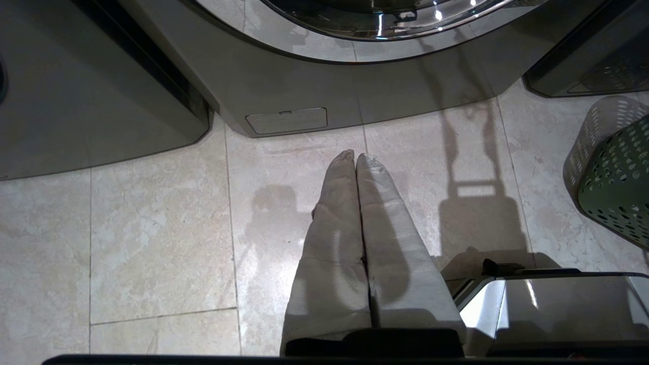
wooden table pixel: Not visible.
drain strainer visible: False.
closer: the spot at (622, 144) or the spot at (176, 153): The spot at (622, 144).
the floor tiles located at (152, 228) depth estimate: 774 millimetres.
